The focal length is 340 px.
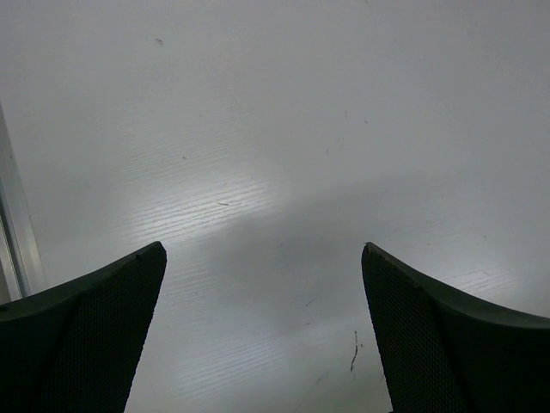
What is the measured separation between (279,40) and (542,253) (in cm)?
35.3

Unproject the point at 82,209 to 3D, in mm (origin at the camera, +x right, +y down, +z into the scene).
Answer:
(-175, 0, 305)

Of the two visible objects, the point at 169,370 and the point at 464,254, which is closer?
the point at 169,370

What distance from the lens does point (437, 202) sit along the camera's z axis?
343 mm

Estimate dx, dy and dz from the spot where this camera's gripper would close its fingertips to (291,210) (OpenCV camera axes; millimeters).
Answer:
(22, -16, 176)

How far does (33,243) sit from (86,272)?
2.08 inches

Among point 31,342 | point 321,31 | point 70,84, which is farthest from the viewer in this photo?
point 321,31

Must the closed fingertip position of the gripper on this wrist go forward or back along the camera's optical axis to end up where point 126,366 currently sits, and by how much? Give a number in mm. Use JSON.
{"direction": "back", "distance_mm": 39}

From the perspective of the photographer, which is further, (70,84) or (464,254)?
(464,254)

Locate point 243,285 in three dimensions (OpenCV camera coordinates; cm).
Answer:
(-3.0, 7.1, 31.9)

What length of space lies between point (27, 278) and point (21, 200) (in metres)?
0.070

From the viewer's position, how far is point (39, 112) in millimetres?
303

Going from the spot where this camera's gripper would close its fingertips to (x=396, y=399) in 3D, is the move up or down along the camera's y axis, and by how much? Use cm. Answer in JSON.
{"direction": "down", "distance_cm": 4.3}

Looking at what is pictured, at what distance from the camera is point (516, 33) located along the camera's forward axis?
1.178 ft

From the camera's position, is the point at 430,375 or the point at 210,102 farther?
the point at 210,102

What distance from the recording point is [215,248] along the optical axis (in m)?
0.317

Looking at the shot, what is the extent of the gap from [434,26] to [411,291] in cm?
35.7

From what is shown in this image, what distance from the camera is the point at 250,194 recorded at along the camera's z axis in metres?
0.322

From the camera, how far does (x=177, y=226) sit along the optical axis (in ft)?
1.029

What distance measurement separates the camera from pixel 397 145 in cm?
34.0

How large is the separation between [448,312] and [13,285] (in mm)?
355

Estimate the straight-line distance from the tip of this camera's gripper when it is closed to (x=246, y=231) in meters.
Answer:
0.172

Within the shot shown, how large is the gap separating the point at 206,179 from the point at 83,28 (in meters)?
0.179

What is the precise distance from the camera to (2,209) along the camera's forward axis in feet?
0.980

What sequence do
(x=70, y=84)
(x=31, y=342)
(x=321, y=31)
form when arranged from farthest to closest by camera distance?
(x=321, y=31) > (x=70, y=84) > (x=31, y=342)

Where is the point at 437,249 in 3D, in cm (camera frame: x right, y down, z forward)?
(16.6, 4.0, 34.2)

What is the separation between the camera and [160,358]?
308 millimetres
